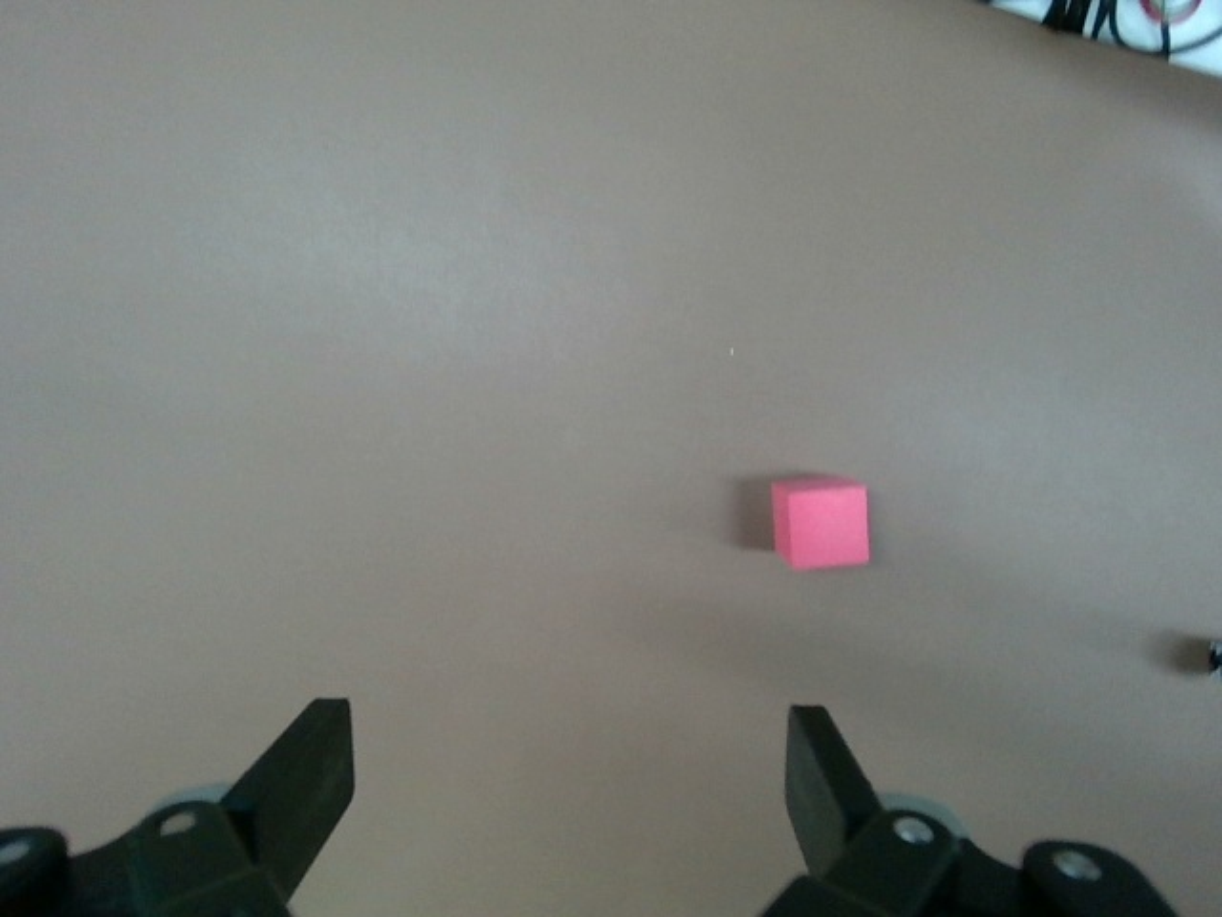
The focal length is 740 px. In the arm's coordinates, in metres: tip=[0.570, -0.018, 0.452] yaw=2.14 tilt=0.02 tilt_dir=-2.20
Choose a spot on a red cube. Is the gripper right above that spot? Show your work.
Red cube: at (821, 516)
Going straight down, the gripper lands at: (610, 504)
Offset right in the picture ≈ 0.163 m
Offset up in the picture ≈ -0.006 m
Picture right, in the arm's axes = (cos(yaw), sin(yaw)) = (cos(2.14), sin(2.14)) = (-0.539, 0.842)
Picture up, in the arm's axes = (-sin(yaw), cos(yaw)) = (-0.842, -0.539)
Move = offset right · picture right + offset up · picture up = 0.163 · (-0.539, 0.842) + (-0.006) · (-0.842, -0.539) = (-0.083, 0.140) m
Goal = tip + move = (0.570, -0.018) + (-0.083, 0.140) = (0.487, 0.122) m
Length of the move = √((-0.083)² + 0.140²) = 0.163 m
Lined up (within 0.02 m)? 0.163 ≥ 0.02, so no
